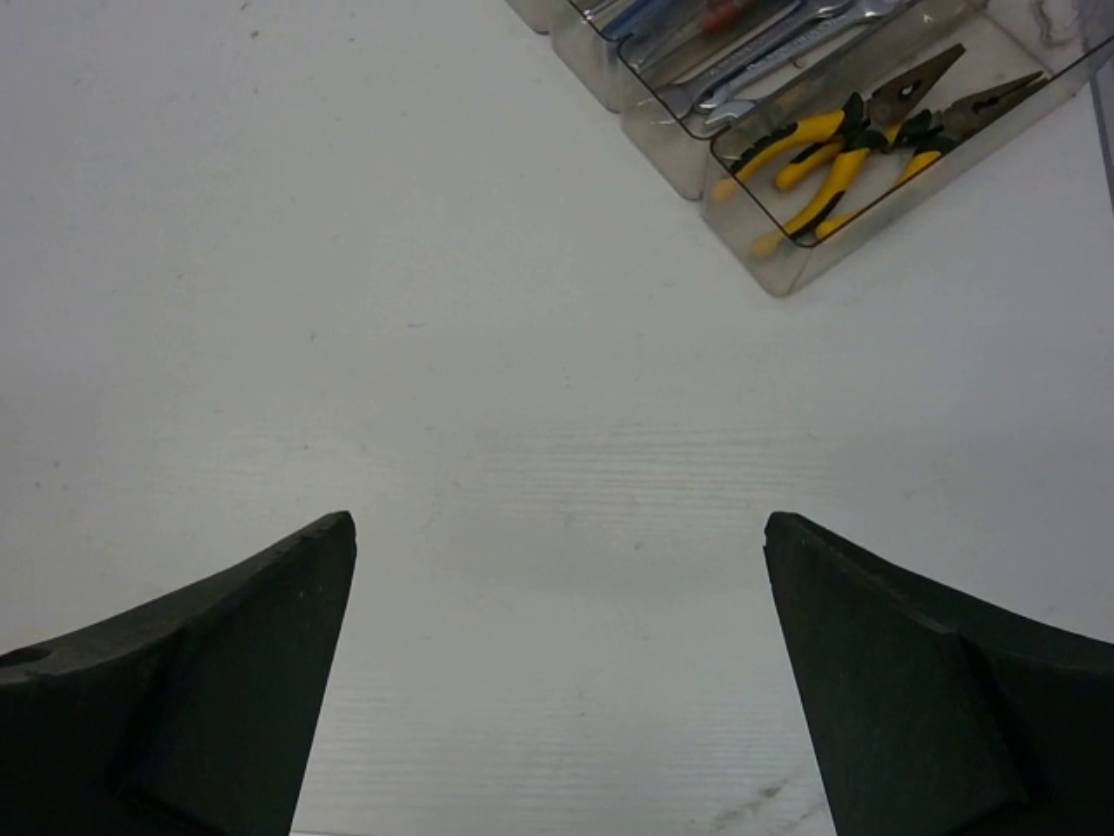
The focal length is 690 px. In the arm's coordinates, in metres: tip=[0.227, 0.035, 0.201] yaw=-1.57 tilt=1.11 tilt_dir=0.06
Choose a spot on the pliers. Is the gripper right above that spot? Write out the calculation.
Pliers: at (848, 147)
Spot straight below the gripper: (604, 577)
Gap right in the image ≈ 0.146 m
Gap up in the image ≈ 0.238 m
Image right, in the arm's axes = (cos(yaw), sin(yaw)) = (cos(-1.57), sin(-1.57)) = (0.001, -1.000)
Image up, in the arm's axes = (-sin(yaw), cos(yaw)) = (1.000, 0.001)
Move = gap right × image right + gap up × image up = 0.146 × (0.001, -1.000) + 0.238 × (1.000, 0.001) = (0.238, -0.146) m
New position = tip + move = (0.227, 0.035) + (0.238, -0.146) = (0.465, -0.111) m
Distance to move = √(0.238² + (-0.146)²) = 0.279 m
Lined up (within 0.02 m)? 0.279 ≥ 0.02, so no
